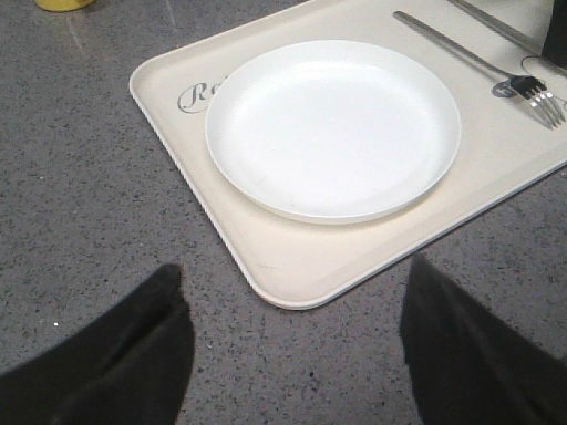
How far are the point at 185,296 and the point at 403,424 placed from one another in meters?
0.140

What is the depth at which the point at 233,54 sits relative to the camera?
46.4 cm

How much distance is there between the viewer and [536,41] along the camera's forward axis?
0.450 m

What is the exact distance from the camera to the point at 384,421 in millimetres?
279

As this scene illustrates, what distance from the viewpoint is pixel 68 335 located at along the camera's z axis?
0.318m

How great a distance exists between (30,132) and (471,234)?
0.332m

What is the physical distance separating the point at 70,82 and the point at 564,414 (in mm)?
463

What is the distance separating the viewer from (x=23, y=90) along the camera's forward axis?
0.455m

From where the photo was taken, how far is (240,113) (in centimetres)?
41.5

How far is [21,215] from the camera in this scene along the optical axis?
374mm

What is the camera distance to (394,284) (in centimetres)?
32.3

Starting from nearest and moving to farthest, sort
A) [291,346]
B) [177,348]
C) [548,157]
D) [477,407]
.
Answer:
[477,407] < [177,348] < [291,346] < [548,157]

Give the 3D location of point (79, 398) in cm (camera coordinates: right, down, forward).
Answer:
(-2.6, 2.3, 7.1)

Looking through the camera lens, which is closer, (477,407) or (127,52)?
(477,407)

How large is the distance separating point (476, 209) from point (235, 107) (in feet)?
0.629

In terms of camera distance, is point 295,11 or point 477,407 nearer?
point 477,407

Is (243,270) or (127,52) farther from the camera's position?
(127,52)

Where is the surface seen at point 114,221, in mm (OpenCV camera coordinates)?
(-112, 6, 366)

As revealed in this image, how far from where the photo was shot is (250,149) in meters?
0.394

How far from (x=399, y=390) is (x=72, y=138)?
294 mm

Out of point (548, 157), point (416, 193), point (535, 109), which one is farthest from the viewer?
point (535, 109)

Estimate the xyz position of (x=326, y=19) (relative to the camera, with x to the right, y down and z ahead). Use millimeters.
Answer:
(39, -177, 489)

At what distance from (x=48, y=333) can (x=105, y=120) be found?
0.176 meters
